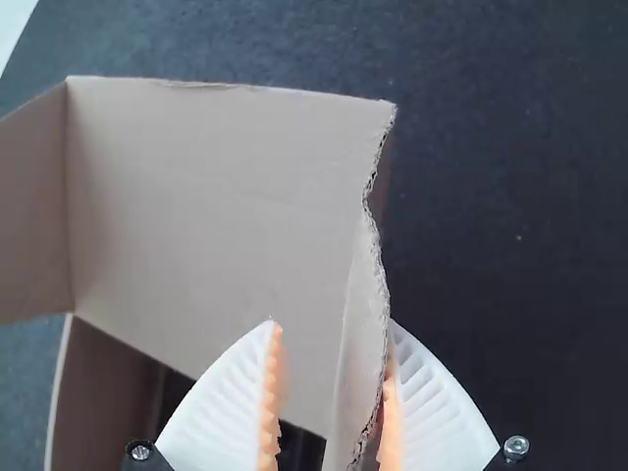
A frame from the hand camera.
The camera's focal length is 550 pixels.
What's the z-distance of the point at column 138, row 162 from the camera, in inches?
It's 8.3 in away.
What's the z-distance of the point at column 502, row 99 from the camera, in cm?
28.5 cm.
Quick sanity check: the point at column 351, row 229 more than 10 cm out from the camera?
yes
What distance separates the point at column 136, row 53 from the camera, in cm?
Maybe 40.7 cm.
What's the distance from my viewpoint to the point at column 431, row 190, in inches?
Its depth is about 11.5 in.
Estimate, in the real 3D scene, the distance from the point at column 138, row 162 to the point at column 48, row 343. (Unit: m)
It comes to 0.264 m.
